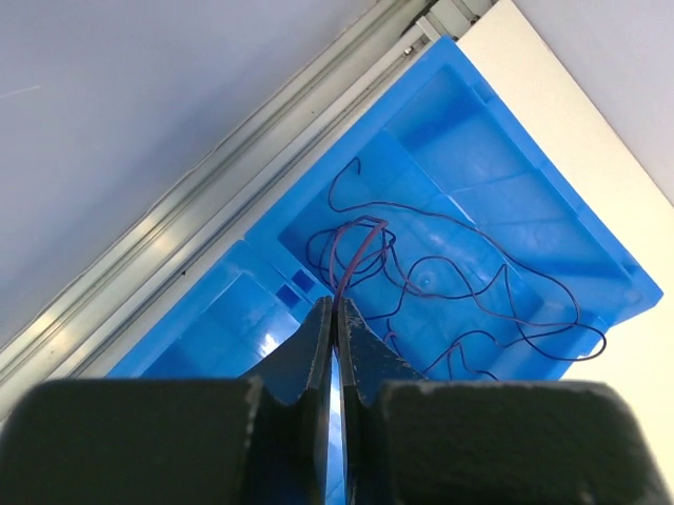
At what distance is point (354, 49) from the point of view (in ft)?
1.119

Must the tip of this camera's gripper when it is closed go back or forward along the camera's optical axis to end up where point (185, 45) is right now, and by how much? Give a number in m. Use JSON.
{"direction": "forward", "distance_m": 0.024}

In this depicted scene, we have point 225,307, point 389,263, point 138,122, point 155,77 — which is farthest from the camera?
point 389,263

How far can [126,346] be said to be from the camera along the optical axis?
1.011 feet

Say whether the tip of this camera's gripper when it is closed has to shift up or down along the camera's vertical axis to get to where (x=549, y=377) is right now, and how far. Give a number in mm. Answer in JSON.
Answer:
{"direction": "down", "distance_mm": 72}

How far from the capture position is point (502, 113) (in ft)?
0.744

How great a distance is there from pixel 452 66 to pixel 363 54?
144 millimetres

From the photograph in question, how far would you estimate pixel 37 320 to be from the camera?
0.296 m

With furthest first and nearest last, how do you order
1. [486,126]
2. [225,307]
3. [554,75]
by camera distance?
[554,75], [225,307], [486,126]

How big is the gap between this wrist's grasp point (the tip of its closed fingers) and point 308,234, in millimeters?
171

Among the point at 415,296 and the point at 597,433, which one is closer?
the point at 597,433

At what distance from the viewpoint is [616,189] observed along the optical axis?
373 mm

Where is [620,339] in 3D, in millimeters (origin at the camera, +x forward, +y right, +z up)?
(375, 266, -77)

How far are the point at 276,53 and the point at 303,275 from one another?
0.506ft

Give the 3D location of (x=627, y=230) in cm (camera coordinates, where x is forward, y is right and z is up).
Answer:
(37.6, 27.2, 2.3)

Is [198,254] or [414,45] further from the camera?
[414,45]

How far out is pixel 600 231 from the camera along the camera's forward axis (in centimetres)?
24.2

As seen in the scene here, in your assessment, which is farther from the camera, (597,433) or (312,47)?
(312,47)

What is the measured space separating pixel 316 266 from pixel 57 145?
0.189m

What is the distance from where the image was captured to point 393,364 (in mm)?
86

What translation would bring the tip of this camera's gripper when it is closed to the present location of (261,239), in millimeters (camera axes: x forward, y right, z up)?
(53, -33, 25)

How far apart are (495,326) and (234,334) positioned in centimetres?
21.5

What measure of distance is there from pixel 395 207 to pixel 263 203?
0.104 metres

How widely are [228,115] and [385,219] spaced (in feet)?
0.458

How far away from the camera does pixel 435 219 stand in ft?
1.107

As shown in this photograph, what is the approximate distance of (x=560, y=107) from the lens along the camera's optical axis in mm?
359

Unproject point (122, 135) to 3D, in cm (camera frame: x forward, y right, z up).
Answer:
(19.4, -9.8, 5.7)
